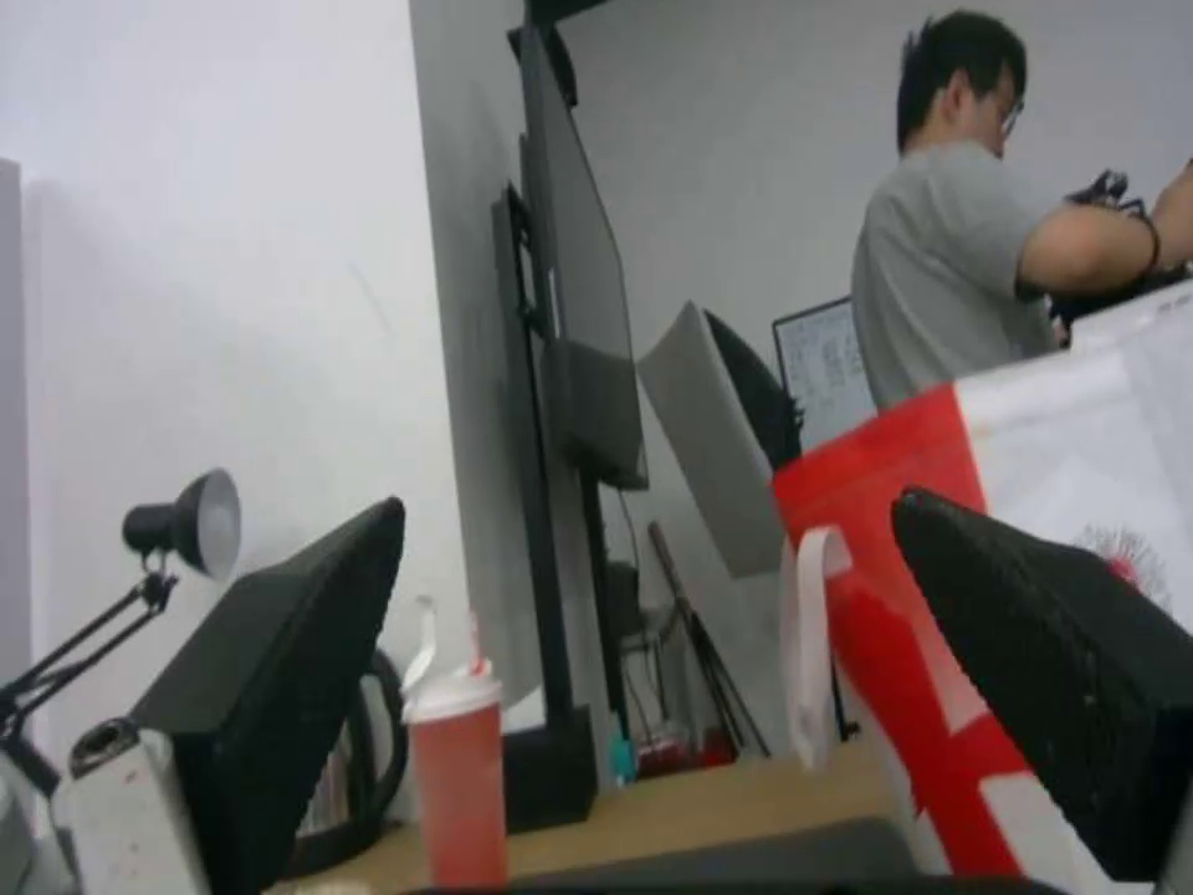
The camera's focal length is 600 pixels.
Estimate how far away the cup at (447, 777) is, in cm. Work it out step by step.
Actual size: about 7.3 cm
Opposite edges: (415, 779), (502, 775)
Size in the image = sqrt((502 - 415)^2 + (779 - 775)^2) = 87 px
Depth = focal length * actual size / size in the image = 600 * 7.3 / 87 = 50.3 cm
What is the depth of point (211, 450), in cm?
108.4
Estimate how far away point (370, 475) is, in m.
1.02
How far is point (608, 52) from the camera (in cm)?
328.0
